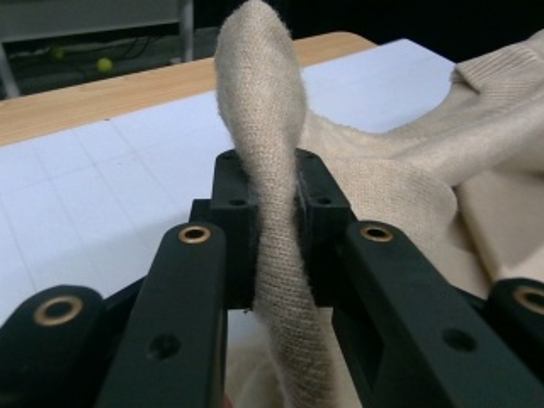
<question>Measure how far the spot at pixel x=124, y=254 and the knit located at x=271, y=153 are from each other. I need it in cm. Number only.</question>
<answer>14.1</answer>
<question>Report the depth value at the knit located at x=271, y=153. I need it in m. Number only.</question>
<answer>0.099</answer>
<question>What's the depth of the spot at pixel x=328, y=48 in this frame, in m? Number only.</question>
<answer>0.502</answer>
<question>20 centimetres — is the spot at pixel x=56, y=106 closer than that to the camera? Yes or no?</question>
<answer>no</answer>
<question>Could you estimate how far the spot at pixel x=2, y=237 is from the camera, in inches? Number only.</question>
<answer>7.8</answer>
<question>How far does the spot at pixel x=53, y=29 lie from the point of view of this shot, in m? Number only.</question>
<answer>1.304</answer>
